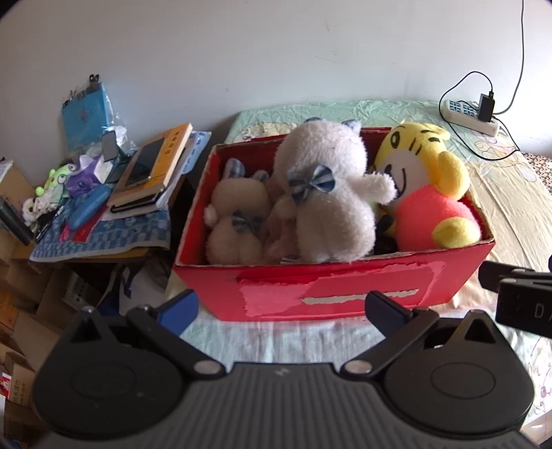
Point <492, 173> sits 39.3cm from the camera.
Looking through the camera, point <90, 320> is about 7.1cm away.
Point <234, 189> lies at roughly 27.5cm from the camera.
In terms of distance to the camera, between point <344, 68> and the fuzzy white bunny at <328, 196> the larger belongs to point <344, 68>.
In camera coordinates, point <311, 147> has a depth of 18.3cm.
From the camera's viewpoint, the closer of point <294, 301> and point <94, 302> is point <294, 301>.
